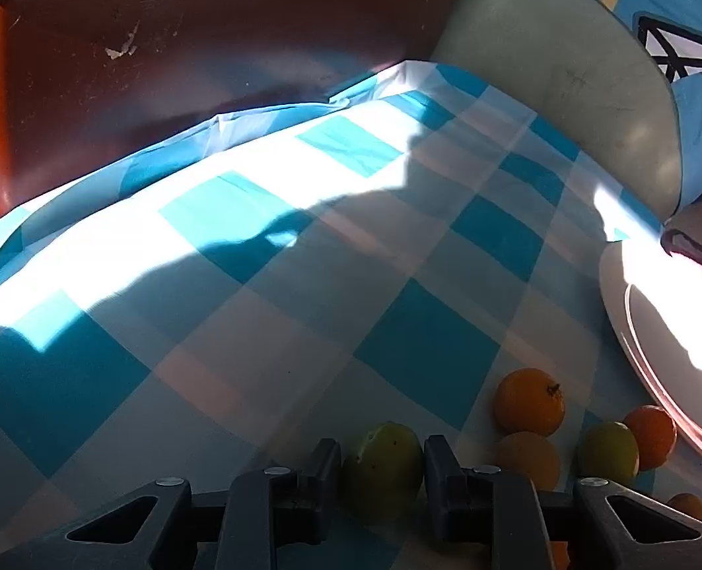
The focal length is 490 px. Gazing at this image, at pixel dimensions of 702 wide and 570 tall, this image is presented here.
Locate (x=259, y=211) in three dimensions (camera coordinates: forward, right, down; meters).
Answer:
(0.239, -0.045, -0.037)

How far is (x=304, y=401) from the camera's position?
0.180 metres

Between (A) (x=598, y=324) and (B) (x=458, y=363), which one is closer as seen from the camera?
(B) (x=458, y=363)

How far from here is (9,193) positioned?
158 mm

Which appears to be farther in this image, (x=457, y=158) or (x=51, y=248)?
(x=457, y=158)

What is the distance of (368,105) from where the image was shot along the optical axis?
360mm

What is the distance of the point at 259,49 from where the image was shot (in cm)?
24.2

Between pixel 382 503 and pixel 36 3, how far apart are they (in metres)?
0.191

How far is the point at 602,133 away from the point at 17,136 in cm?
47.6

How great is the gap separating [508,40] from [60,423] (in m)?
0.483

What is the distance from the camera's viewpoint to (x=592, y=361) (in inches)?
9.73

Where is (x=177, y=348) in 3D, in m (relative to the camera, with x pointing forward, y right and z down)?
(0.176, -0.065, 0.023)

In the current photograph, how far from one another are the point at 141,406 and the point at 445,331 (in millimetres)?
136

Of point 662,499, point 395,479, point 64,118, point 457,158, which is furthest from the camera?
point 457,158

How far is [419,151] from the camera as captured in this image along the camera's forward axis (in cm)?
33.3

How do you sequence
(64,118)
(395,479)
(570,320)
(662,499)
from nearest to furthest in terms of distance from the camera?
(395,479) → (64,118) → (662,499) → (570,320)

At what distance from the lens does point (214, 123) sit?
0.802 ft

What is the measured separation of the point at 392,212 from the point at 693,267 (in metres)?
0.308

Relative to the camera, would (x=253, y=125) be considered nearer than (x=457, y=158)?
Yes

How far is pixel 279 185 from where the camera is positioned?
0.257m

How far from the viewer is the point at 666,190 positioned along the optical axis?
419 mm

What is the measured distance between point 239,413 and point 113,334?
0.057 meters

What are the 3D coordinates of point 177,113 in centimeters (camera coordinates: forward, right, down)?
(22.1, -8.5, -8.5)
